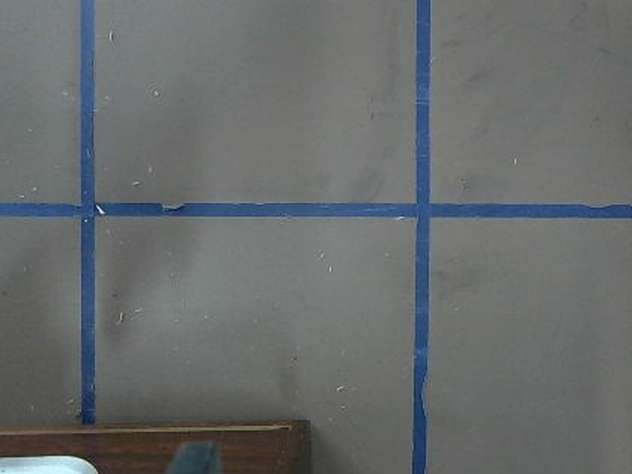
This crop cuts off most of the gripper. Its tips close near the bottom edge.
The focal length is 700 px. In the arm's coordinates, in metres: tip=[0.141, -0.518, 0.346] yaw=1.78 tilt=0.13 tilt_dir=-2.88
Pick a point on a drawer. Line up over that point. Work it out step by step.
Drawer: pixel (118, 464)
Spot straight below the gripper: (401, 297)
Gap right in the image ≈ -0.190 m
Gap up in the image ≈ -0.102 m
Image right, in the arm's axes = (cos(yaw), sin(yaw)) = (cos(1.78), sin(1.78)) = (-0.208, 0.978)
Image up, in the arm's axes = (-sin(yaw), cos(yaw)) = (-0.978, -0.208)
Move = gap right * image right + gap up * image up = -0.190 * (-0.208, 0.978) + (-0.102) * (-0.978, -0.208) = (0.139, -0.165) m
Goal = tip + move = (0.141, -0.518) + (0.139, -0.165) = (0.280, -0.683) m
Distance to move = sqrt(0.139^2 + (-0.165)^2) = 0.216 m
Already lined up (within 0.02 m)? 0.216 >= 0.02, so no
